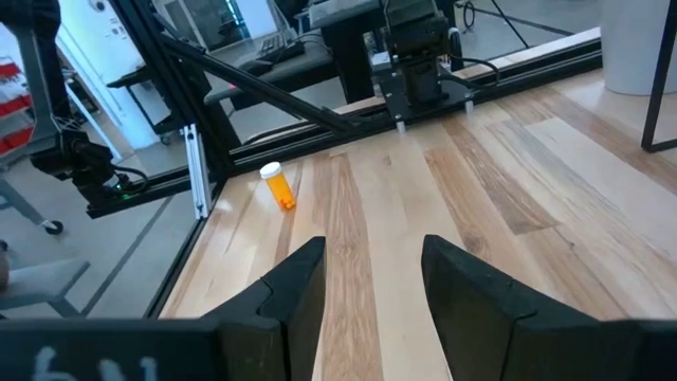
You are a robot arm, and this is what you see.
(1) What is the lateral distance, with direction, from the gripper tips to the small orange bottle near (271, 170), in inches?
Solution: Left by 3.9 in.
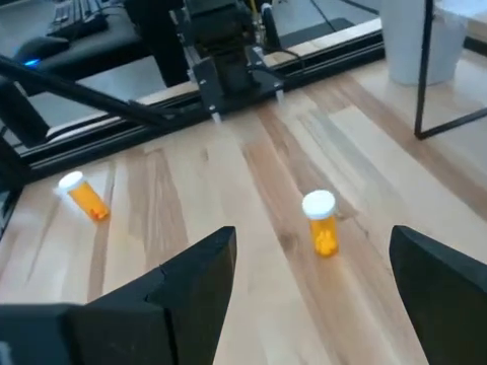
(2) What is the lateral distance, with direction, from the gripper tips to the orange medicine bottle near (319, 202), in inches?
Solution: Right by 0.7 in.
